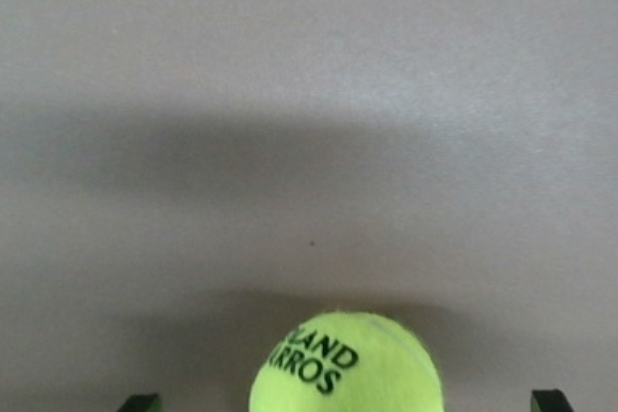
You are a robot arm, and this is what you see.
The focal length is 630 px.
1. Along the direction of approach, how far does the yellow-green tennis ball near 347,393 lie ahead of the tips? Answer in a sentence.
Ignoring sideways offset, the yellow-green tennis ball near 347,393 is ahead of the fingertips along the gripper's axis by 1 inch.
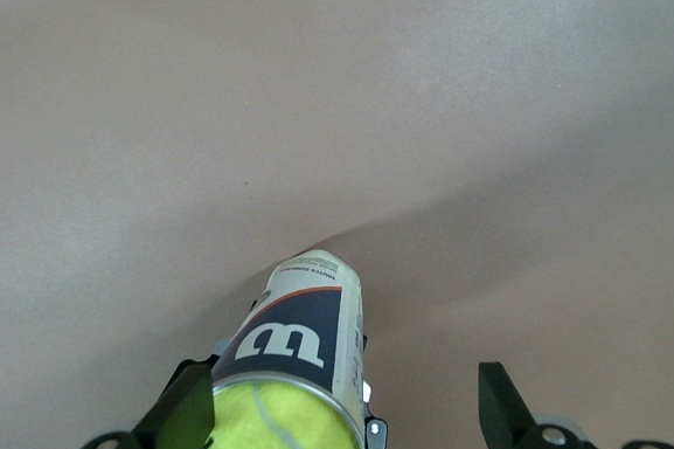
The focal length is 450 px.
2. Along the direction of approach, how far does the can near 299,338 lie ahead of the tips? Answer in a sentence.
Ignoring sideways offset, the can near 299,338 is ahead of the fingertips along the gripper's axis by 1 inch.
